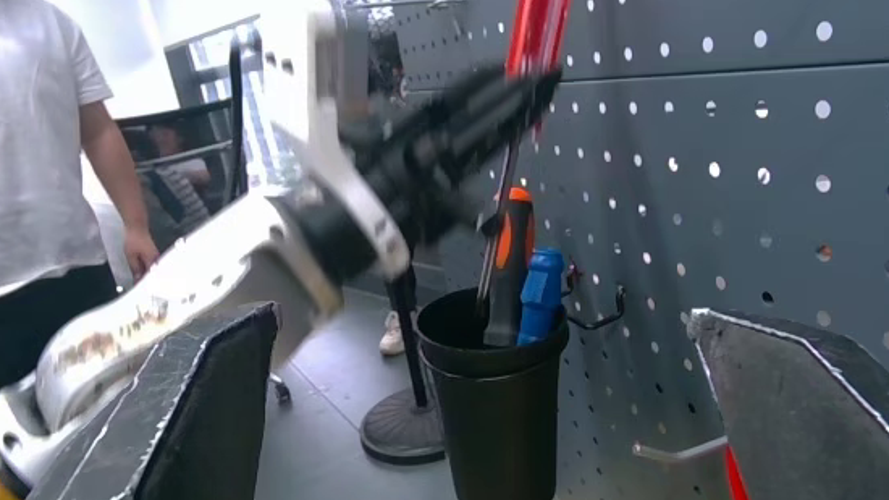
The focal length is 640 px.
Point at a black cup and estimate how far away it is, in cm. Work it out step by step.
Position in the image: (497, 390)
Edges: (438, 402), (557, 412)
Size in pixels = √((557 - 438)² + (412 - 402)²) = 119 px
Physical size ≈ 6.5 cm
Distance = focal length · physical size / size in pixels = 640 · 6.5 / 119 = 35.0 cm
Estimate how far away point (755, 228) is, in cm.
25.0
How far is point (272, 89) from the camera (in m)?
0.255
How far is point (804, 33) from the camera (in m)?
0.210
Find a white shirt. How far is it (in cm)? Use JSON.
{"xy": [12, 65], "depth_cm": 110.5}
